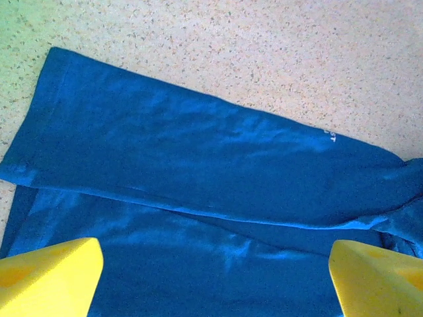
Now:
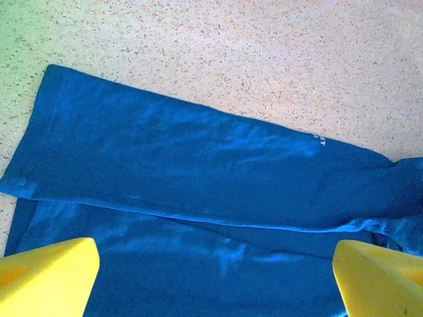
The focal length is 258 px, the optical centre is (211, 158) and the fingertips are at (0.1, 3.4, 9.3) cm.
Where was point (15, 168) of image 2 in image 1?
[15, 154]
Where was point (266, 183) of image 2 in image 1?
[274, 179]
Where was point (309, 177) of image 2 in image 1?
[318, 173]
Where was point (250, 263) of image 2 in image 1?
[254, 260]
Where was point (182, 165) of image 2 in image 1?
[187, 157]
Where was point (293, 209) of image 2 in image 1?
[300, 205]
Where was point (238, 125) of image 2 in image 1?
[246, 117]
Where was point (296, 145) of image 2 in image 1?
[305, 140]
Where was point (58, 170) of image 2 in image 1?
[59, 157]
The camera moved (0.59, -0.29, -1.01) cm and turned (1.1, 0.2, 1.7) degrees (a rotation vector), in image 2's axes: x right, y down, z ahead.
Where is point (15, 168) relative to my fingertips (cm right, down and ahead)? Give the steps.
Match in image 1: (15, 154)
Lens distortion: small
Without the rotation = (15, 154) rotated by (-1.1, -0.2, -1.7) degrees = (14, 165)
Shift in y = 165 - 168 = -3 px, too small to triangulate
Depth ≈ 22.7 cm
Right of the camera ≈ -17.5 cm
Down from the camera ≈ 0.9 cm
From the fingertips = (right, down, depth) - fingertips = (-17.5, 0.9, 22.7) - (0.1, 3.4, 9.3) = (-17.6, -2.5, 13.4) cm
Would the fingertips close on that exact spot? no
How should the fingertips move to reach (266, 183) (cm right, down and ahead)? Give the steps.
Match in image 1: (274, 179)
Lens distortion: small
Without the rotation = (274, 179) rotated by (-1.1, -0.2, -1.7) degrees = (274, 182)
Shift in x = 274 - 266 = 8 px, too small to triangulate
Depth ≈ 30.4 cm
Right of the camera = (x - centre x) × depth / focal length = (266 - 211) × 30.4 / 258 = 6.5 cm
Down from the camera = (y - centre y) × depth / focal length = (183 - 158) × 30.4 / 258 = 2.9 cm
From the fingertips = (right, down, depth) - fingertips = (6.5, 2.9, 30.4) - (0.1, 3.4, 9.3) = (6.4, -0.5, 21.1) cm
Would the fingertips close on that exact spot? no
